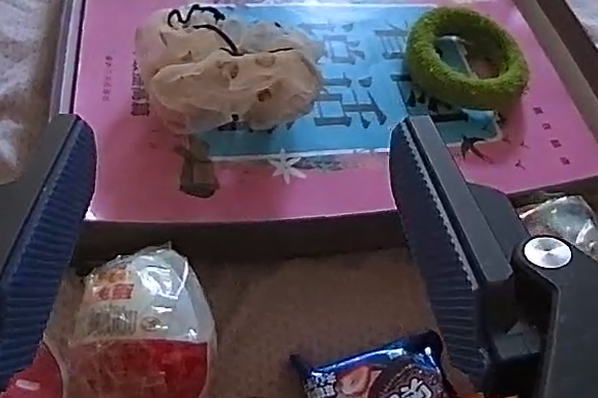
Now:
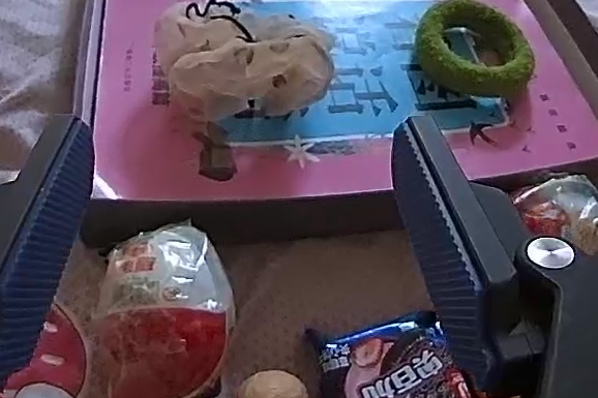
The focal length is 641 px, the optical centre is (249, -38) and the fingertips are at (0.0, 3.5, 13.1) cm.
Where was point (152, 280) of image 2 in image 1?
[130, 309]
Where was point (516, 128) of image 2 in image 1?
[509, 143]
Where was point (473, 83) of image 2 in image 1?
[465, 95]
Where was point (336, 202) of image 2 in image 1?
[322, 223]
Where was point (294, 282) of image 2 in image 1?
[278, 307]
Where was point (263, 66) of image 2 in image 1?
[248, 80]
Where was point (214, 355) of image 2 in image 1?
[195, 387]
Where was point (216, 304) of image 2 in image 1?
[197, 334]
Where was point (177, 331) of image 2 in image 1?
[156, 363]
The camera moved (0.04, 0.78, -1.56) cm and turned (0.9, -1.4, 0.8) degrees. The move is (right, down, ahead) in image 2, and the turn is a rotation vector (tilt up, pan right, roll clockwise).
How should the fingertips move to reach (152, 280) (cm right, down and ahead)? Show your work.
Same point in image 1: (130, 309)
Lens distortion: too large to triangulate
Depth: about 20.7 cm
Right of the camera: about -3.4 cm
Down from the camera: about 11.4 cm
Offset = (right, down, depth) - fingertips = (-3.4, 11.4, 20.7) - (0.0, 3.5, 13.1) = (-3.4, 7.9, 7.6) cm
Between the fingers? no
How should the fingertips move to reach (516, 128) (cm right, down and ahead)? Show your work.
Same point in image 1: (509, 143)
Lens distortion: noticeable, but triangulation still works here
With the camera's turn undone = (509, 143) rotated by (-0.9, 1.4, -0.8) degrees = (531, 152)
Disparity in y = 152 - 128 = 24 px
Pixels from centre = 152 - (-38) = 190 px
Depth = (focal length * move down - pixels from centre * move ahead) / disparity = (641 * 0.78 - 190 * (-1.56)) / 24 = (499.98 - (-296.4)) / 24 = 796.38 / 24 = 33.2 cm
Right of the camera: about 15.2 cm
Down from the camera: about 9.4 cm
Offset = (right, down, depth) - fingertips = (15.2, 9.4, 33.2) - (0.0, 3.5, 13.1) = (15.2, 5.9, 20.1) cm
Between the fingers? no
